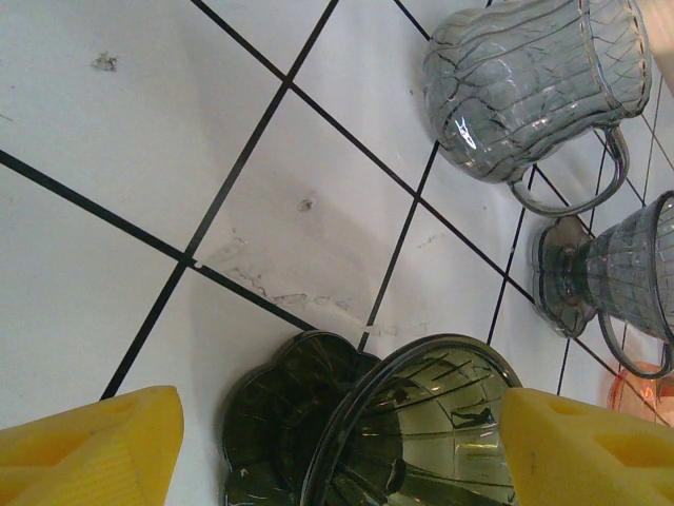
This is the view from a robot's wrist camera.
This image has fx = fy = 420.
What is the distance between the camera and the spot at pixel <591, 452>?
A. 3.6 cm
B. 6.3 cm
B.
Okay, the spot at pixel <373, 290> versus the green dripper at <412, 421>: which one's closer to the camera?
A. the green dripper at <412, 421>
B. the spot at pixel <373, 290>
A.
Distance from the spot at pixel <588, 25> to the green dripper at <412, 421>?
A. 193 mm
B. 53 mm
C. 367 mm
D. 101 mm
A.
